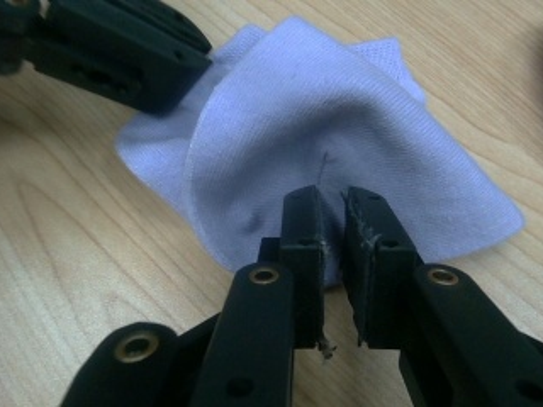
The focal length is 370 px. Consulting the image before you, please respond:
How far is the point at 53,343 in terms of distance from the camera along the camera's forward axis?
10.3cm

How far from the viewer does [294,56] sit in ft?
0.267

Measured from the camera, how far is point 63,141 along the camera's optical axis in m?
0.127

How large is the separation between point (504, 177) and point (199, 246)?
0.338 ft

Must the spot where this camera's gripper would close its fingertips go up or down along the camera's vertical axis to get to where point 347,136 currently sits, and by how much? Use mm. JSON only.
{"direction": "up", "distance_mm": 23}

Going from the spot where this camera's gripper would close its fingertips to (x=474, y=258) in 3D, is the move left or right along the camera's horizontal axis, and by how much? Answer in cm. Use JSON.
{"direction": "right", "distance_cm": 4.2}

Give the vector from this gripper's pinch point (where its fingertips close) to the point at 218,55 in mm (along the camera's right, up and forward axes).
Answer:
(-34, 57, 14)

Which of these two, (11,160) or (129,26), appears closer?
(129,26)

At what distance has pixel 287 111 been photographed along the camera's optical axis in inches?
3.16

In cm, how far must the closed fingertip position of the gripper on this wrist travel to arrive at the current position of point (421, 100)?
6.1

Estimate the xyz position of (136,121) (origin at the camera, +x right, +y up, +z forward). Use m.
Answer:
(-0.043, 0.026, 0.121)

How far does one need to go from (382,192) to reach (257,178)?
3.4cm

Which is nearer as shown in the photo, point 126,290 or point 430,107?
point 126,290

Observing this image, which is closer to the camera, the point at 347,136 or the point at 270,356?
the point at 270,356

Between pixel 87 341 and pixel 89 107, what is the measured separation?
7.8 centimetres

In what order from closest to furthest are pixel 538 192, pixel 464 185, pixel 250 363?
1. pixel 250 363
2. pixel 464 185
3. pixel 538 192

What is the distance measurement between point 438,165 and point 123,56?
84 mm

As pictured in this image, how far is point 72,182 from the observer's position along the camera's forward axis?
0.121m

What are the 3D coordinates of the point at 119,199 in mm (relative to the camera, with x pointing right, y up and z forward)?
(-47, 1, 119)

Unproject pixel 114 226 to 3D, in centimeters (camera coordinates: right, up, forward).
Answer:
(-4.7, -0.7, 11.5)

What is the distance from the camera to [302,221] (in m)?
0.078

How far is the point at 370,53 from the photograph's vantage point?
4.80 inches

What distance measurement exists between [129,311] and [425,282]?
0.080m

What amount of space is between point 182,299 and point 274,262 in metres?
0.041

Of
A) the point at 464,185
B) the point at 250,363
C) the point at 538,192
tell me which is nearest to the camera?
the point at 250,363

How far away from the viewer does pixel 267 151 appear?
8.5 centimetres

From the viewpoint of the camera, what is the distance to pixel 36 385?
0.099 m
